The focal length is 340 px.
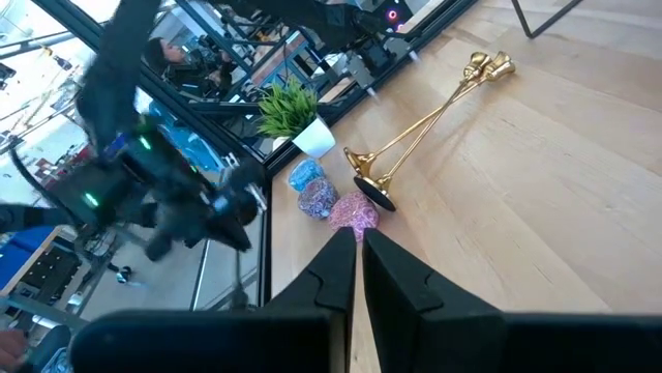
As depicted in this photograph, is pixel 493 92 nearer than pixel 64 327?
Yes

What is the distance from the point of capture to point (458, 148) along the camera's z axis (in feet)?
1.383

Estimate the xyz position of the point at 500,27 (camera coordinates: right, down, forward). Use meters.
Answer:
(0.271, -0.247, 0.529)

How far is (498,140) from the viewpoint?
38.6 centimetres

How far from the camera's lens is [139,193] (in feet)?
1.287

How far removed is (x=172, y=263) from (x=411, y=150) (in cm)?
357.1

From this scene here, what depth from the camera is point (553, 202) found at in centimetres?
29.6

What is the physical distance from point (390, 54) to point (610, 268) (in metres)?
0.556

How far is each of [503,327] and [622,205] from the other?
0.303 metres

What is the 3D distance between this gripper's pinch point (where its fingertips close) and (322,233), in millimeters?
406

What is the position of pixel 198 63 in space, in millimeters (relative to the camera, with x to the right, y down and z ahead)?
(-792, -723, 2019)

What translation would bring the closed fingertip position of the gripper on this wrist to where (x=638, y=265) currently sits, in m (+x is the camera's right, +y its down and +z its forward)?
(0.202, 0.038, 0.120)

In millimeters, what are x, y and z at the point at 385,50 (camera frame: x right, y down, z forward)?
(112, -268, 675)

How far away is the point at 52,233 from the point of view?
3.125m

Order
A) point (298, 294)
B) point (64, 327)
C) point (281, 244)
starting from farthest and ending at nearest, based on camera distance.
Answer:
point (64, 327) → point (281, 244) → point (298, 294)

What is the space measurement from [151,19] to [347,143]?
36.3cm

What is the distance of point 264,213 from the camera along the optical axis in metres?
0.690

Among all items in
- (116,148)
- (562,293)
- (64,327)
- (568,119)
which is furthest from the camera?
(64,327)

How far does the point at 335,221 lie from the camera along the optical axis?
43.1 cm

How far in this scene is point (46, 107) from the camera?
4.240m

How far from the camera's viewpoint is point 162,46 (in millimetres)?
2086

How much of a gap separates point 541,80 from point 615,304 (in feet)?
0.902

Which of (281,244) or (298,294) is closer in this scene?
(298,294)

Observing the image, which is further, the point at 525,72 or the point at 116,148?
the point at 525,72

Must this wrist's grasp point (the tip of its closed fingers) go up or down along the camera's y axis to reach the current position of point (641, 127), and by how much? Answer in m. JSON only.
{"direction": "up", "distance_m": 0.066}

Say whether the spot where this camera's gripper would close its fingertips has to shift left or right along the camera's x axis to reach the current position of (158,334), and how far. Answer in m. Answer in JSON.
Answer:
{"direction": "left", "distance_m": 0.028}

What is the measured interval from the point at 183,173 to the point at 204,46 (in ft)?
6.578
